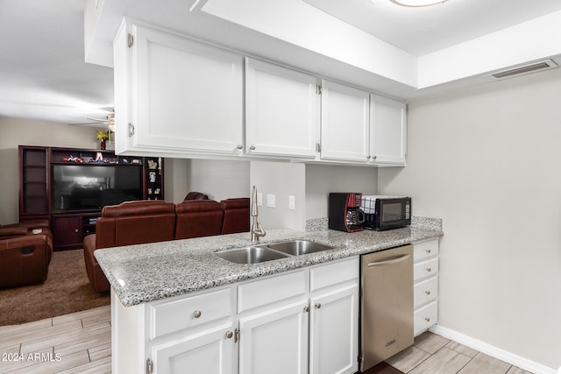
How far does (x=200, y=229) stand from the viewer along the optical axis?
12.1 ft

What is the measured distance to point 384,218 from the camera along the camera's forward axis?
2600 millimetres

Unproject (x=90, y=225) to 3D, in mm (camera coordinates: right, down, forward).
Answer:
(-3902, 793, 6406)

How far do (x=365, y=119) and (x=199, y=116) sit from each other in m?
1.46

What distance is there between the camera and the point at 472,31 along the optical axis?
7.00 feet

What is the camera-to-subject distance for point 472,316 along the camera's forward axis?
252 centimetres

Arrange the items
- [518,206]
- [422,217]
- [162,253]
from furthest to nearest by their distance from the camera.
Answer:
1. [422,217]
2. [518,206]
3. [162,253]

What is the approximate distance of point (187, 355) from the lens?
1.30 m

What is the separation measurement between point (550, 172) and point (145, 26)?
106 inches

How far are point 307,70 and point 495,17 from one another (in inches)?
47.8

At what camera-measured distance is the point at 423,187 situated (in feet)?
9.43

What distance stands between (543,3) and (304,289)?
2.14 m

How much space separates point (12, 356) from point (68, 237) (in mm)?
4355

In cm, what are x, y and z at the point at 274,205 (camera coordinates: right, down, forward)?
(-5, 17, 280)

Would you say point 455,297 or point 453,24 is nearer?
point 453,24

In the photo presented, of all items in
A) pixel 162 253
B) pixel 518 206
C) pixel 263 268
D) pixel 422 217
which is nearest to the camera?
pixel 263 268

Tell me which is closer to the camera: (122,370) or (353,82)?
(122,370)

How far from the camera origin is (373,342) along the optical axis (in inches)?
81.7

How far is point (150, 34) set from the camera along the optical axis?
1569 mm

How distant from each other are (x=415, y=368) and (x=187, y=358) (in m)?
1.71

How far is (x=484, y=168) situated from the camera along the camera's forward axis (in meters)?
2.46

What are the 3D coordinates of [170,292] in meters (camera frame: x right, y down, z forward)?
(-0.43, 0.42, 1.22)

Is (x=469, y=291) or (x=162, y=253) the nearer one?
(x=162, y=253)
